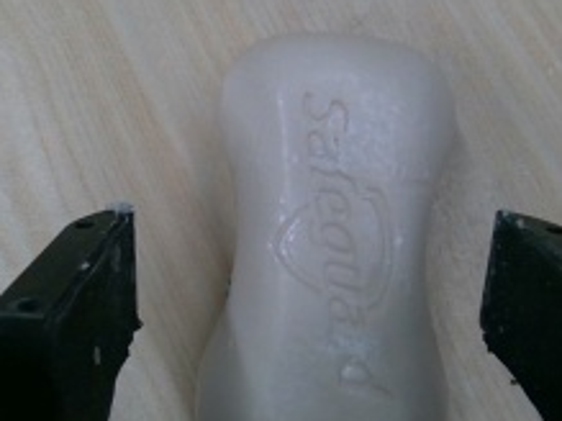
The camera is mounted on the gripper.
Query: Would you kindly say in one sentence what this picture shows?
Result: A pale bar of Safeguard soap with a narrow middle lies on a light wood-grain surface between two black gripper fingers.
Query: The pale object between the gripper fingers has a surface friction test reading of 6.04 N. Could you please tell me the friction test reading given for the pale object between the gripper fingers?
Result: 6.04 N
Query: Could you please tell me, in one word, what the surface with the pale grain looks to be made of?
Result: Wood
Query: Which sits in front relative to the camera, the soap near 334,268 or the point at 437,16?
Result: soap near 334,268
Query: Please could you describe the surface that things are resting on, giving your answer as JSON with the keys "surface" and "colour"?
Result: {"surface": "wood-grain surface", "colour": "light beige"}
